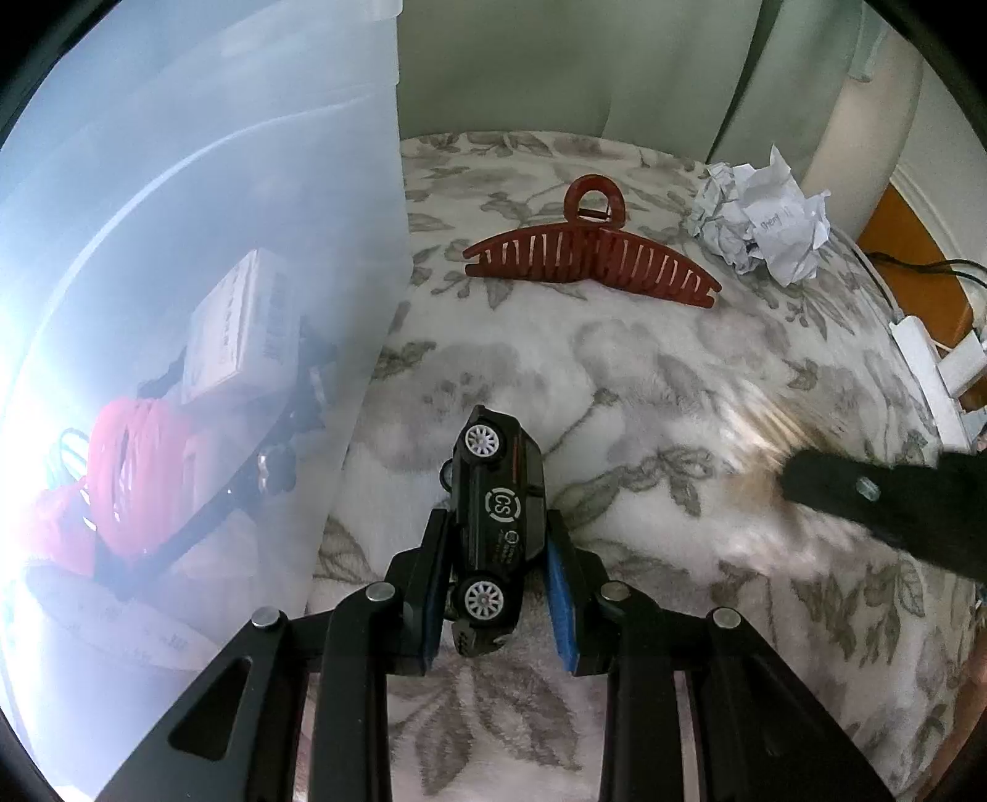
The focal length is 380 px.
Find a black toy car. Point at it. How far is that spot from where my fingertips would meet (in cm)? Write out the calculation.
Where the fingertips would meet: at (492, 522), depth ≈ 13.1 cm
Black toy car: at (491, 477), depth ≈ 10.6 cm
Ahead = object depth - fingertip depth = 10.6 - 13.1 = -2.5 cm
Right of the fingertips ≈ 0.0 cm
Down from the fingertips ≈ -1.9 cm
Distance = √(ahead² + right² + down²) = √((-2.5)² + 0.0² + (-1.9)²) = 3.1 cm
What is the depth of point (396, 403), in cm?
15.0
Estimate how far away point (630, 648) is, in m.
0.061
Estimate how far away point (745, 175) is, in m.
0.132
